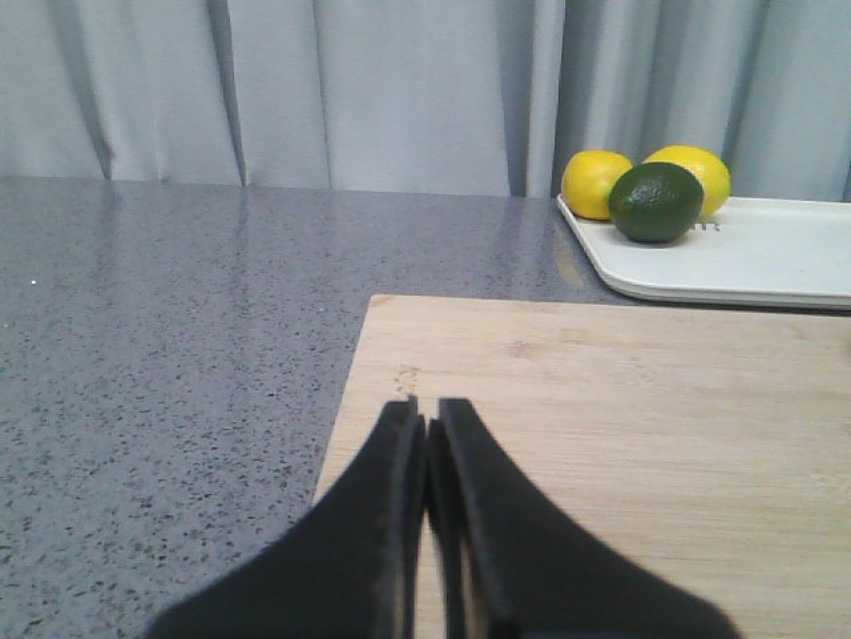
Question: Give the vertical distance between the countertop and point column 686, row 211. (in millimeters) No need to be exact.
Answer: 34 mm

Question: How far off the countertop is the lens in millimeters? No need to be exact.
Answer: 160 mm

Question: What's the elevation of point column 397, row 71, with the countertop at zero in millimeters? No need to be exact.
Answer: 120 mm

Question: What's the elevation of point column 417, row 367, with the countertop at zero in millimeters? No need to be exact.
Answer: 15 mm

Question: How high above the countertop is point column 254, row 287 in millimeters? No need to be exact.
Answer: 0 mm

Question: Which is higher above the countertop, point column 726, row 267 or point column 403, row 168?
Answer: point column 403, row 168

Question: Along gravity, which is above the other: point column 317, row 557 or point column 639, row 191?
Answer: point column 317, row 557

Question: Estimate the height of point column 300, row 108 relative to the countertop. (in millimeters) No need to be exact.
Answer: 82 mm

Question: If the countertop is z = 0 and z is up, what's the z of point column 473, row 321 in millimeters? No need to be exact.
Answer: 16 mm

